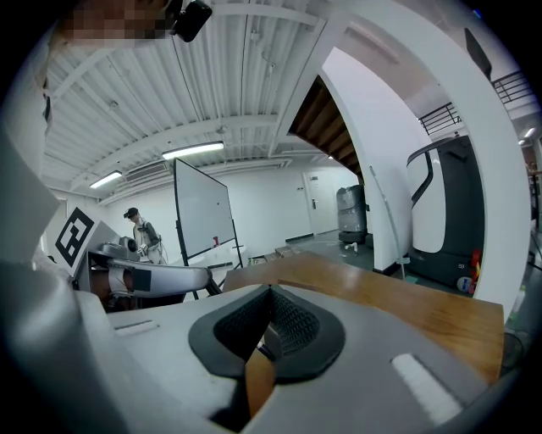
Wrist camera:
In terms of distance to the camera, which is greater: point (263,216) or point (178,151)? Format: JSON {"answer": "point (263,216)"}
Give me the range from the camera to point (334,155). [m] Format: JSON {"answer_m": 2.40}
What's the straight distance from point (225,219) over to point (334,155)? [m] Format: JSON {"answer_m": 2.50}
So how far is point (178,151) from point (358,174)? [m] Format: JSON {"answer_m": 3.69}
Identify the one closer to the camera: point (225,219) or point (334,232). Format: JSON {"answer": "point (225,219)"}
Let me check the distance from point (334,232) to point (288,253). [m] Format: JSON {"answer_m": 1.64}
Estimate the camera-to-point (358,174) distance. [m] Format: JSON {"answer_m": 2.53}
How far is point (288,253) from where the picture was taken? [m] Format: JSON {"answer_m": 2.64}
